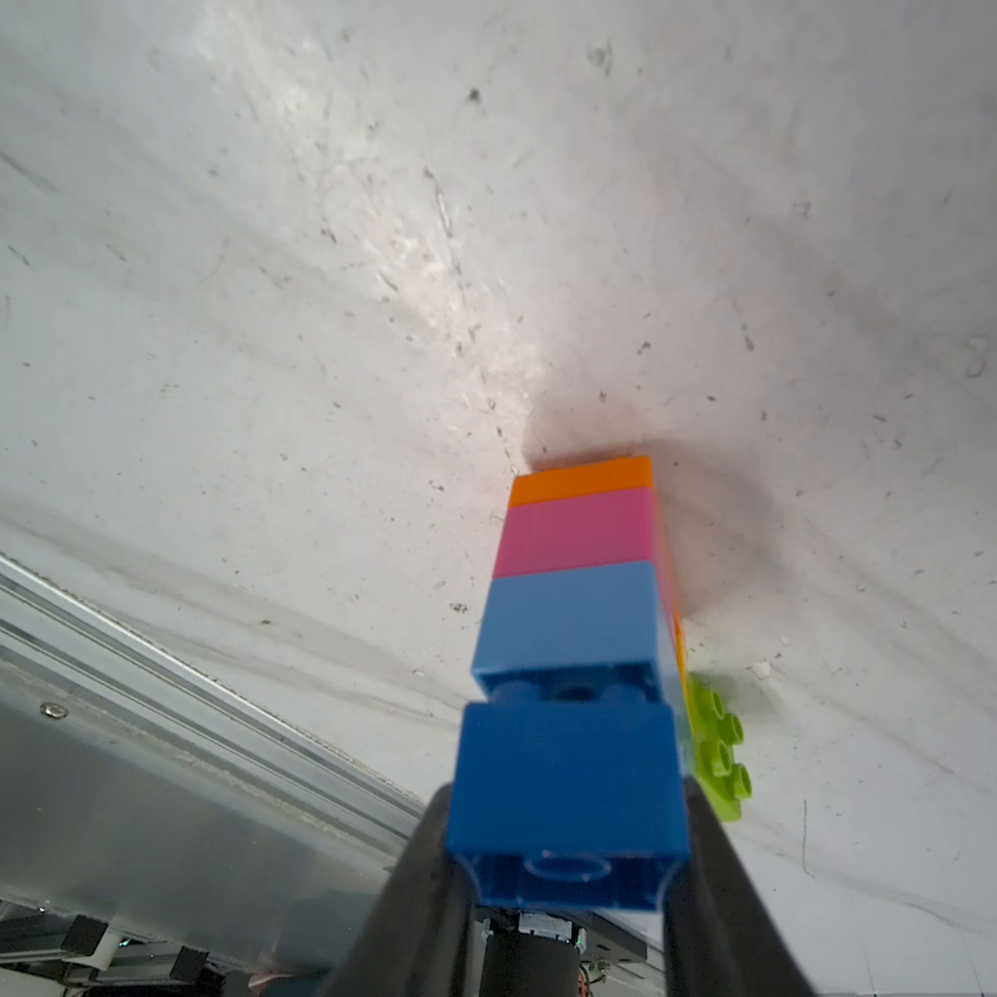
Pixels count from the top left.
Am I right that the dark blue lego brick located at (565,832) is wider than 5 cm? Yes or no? No.
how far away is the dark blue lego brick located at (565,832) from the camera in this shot 7.0 cm.
